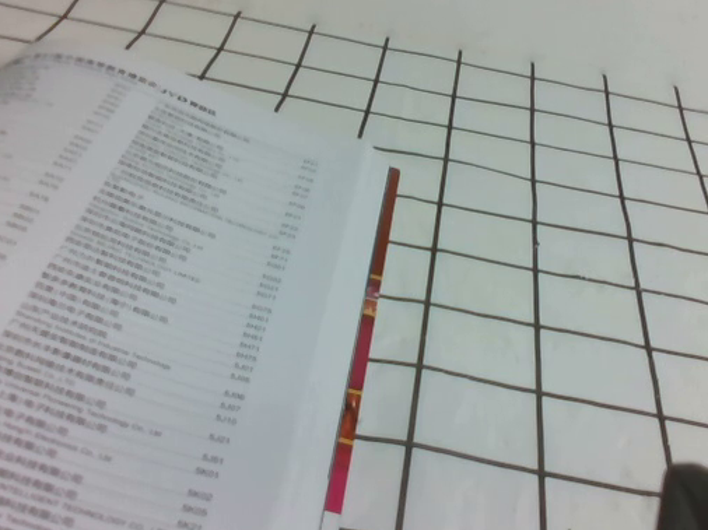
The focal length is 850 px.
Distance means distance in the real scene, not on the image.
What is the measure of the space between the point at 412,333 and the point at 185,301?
0.09m

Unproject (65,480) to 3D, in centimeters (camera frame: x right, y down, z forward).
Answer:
(-8.8, 6.6, 26.3)

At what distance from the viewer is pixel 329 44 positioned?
1.752 feet

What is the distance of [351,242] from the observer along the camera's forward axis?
379 mm

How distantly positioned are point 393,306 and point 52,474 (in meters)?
0.15

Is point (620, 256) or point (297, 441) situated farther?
point (620, 256)

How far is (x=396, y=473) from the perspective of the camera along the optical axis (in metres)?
0.29

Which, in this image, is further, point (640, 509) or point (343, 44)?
point (343, 44)

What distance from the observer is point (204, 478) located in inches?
10.75

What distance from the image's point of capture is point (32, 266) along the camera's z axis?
0.33 m

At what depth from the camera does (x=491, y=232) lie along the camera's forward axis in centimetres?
40.8

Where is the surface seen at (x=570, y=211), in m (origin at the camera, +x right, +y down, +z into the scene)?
(0.110, -0.027, 0.431)

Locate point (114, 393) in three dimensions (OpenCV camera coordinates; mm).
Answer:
(-81, 44, 291)

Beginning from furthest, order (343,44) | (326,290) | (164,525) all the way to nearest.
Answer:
(343,44)
(326,290)
(164,525)

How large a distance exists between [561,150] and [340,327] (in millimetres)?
204

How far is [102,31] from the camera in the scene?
507 millimetres

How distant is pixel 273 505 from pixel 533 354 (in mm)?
132

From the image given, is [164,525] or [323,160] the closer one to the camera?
[164,525]

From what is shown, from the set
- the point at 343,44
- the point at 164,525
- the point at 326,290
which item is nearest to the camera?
the point at 164,525

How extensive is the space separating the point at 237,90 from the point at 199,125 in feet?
0.21

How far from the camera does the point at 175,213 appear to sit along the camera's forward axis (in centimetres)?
36.6

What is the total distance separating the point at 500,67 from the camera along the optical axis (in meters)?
0.54
